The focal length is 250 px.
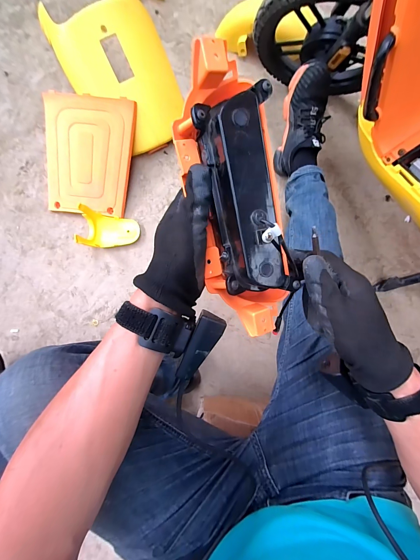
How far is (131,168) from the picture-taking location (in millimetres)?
772

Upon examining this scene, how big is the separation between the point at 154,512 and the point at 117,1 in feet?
3.493

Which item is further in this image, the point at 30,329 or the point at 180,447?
the point at 30,329

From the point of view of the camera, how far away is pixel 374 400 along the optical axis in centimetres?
25.4

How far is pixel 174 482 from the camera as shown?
299 mm

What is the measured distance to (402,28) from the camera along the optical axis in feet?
1.214

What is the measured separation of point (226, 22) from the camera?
86.6 centimetres

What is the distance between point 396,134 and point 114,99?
718mm

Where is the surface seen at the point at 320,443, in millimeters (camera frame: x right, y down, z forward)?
(149, 220, 342)

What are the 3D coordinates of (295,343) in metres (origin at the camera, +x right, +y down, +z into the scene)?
(0.158, 0.117, 0.469)

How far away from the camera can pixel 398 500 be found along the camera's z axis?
33.4 cm

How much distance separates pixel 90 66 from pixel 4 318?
2.451 feet

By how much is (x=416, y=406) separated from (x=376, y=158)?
522mm

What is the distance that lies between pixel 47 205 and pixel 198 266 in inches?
30.78

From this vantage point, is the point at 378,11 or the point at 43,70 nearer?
the point at 378,11

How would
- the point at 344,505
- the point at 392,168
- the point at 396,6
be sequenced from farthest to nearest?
1. the point at 392,168
2. the point at 396,6
3. the point at 344,505

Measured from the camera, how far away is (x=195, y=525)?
0.296 meters

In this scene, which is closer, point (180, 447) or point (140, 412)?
point (140, 412)

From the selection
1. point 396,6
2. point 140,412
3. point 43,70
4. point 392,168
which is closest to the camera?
point 140,412

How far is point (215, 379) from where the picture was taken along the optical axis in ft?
2.283

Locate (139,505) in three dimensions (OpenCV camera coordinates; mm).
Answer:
(-75, 240, 270)

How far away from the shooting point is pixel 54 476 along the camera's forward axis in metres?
0.184

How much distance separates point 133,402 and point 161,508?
0.161 metres
